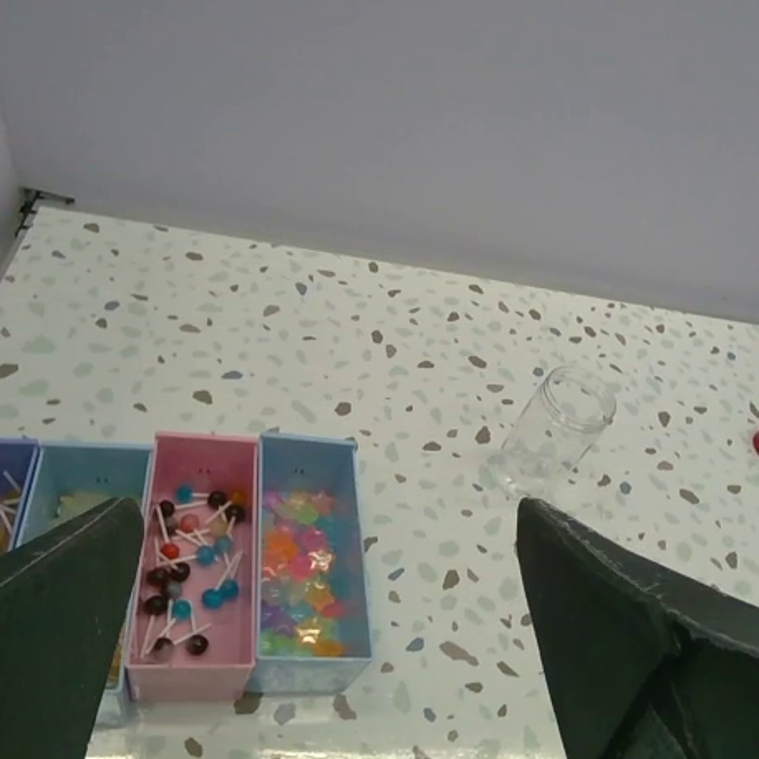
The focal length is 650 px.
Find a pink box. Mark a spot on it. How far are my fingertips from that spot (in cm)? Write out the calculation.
Where the fingertips would meet: at (326, 510), depth ≈ 14.8 cm
Pink box: at (203, 463), depth ≈ 49.2 cm
Forward = object depth − fingertip depth = 49.2 − 14.8 = 34.4 cm
Right of the fingertips ≈ -11.3 cm
Down from the fingertips ≈ 2.1 cm
Total distance = √(forward² + right² + down²) = √(34.4² + (-11.3)² + 2.1²) = 36.3 cm
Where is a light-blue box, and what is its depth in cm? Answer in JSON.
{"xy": [309, 464], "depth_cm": 51.3}
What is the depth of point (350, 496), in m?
0.485
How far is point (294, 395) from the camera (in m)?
0.616
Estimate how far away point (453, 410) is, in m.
0.650
